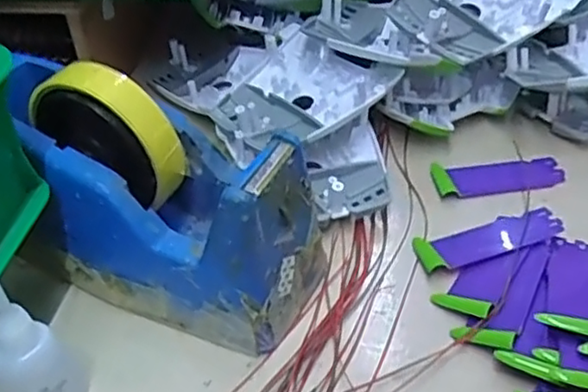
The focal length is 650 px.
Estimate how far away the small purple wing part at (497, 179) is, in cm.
41.3
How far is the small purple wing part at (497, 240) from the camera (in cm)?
36.1
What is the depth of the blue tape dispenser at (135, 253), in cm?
34.0
